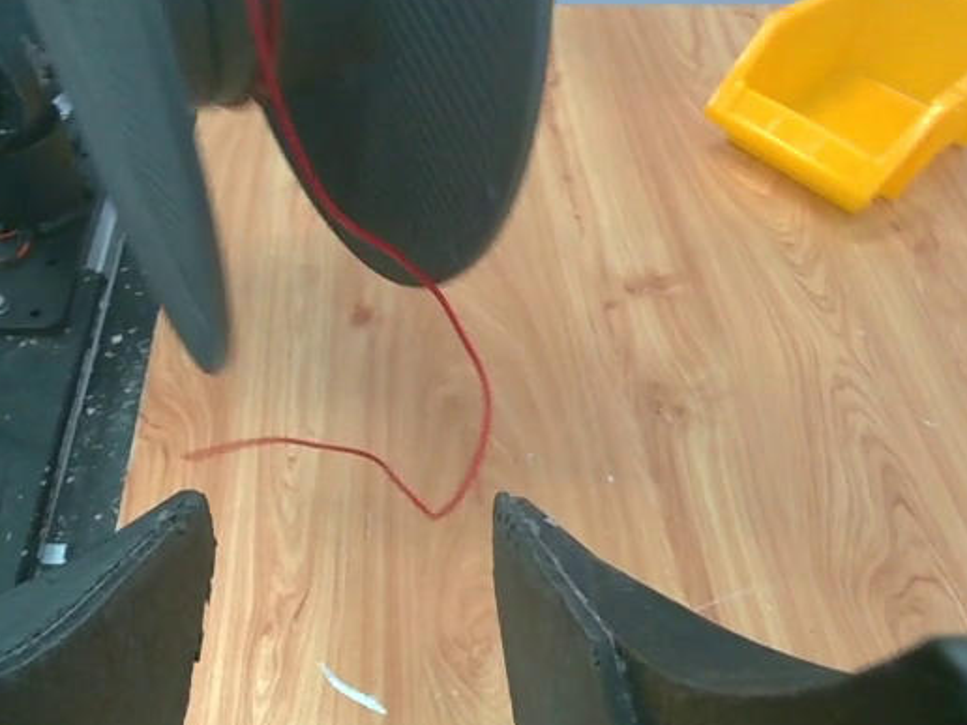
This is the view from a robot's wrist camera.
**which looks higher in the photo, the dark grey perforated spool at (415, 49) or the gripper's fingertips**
the dark grey perforated spool at (415, 49)

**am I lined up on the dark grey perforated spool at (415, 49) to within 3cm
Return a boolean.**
false

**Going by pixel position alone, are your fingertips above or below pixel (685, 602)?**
above

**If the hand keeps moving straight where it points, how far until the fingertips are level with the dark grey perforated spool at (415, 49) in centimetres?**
approximately 8cm

